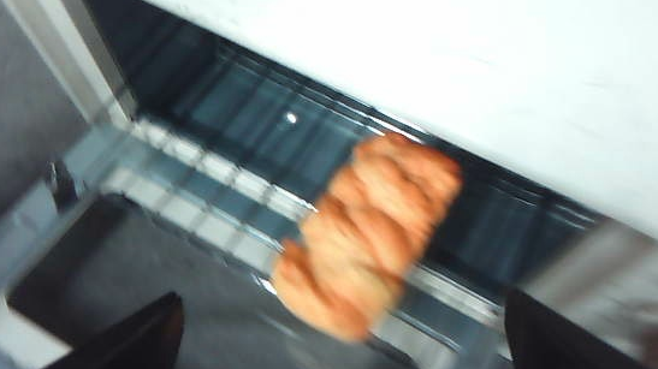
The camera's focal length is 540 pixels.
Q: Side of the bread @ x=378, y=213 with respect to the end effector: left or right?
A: Right, I think.
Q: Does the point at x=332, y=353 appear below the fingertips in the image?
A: Yes.
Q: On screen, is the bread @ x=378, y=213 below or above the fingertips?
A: The bread @ x=378, y=213 appears above the fingertips in the image.
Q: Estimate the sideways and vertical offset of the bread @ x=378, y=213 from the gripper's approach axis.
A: It's 1.4 cm to the right and 2.8 cm down.
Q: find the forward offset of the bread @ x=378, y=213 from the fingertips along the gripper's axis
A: That'd be 11.2 cm.
